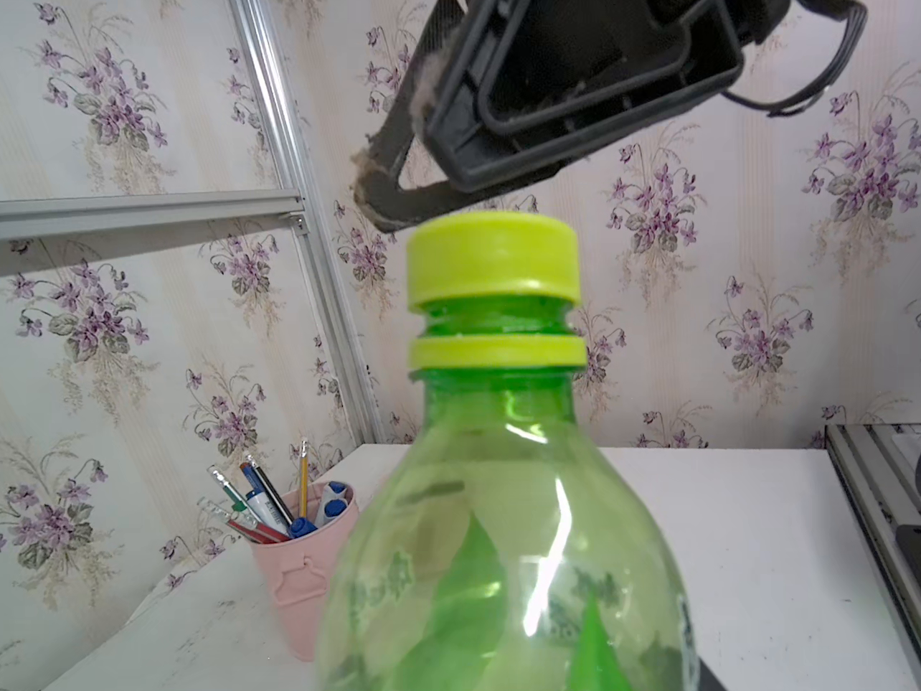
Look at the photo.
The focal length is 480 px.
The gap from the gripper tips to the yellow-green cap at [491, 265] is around 2.9 in.
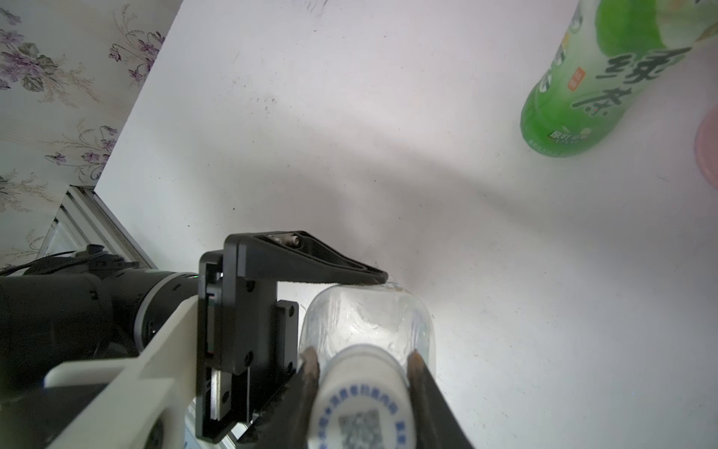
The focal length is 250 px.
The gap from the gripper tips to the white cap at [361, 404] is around 1.1 in.
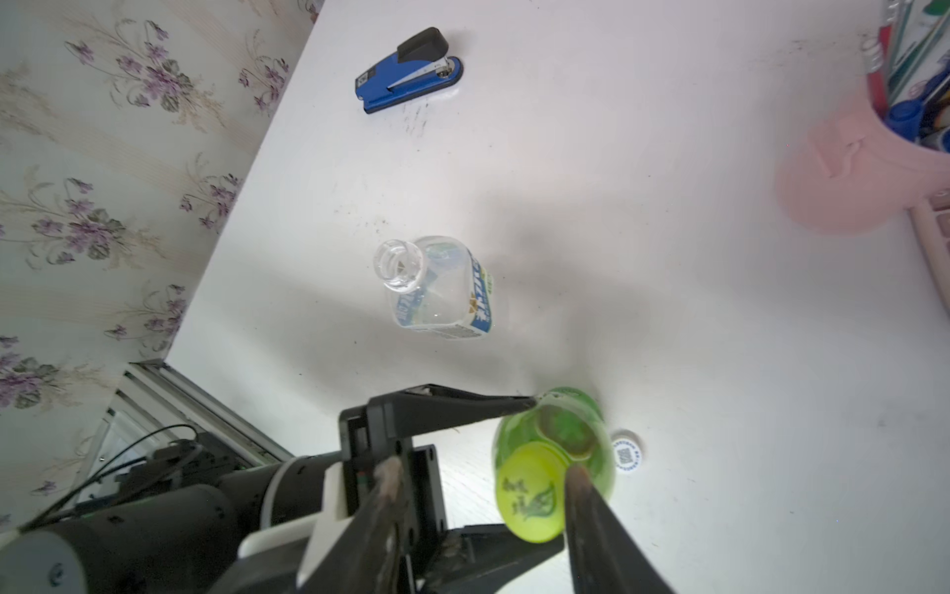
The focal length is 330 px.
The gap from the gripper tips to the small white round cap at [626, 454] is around 10.7 in.
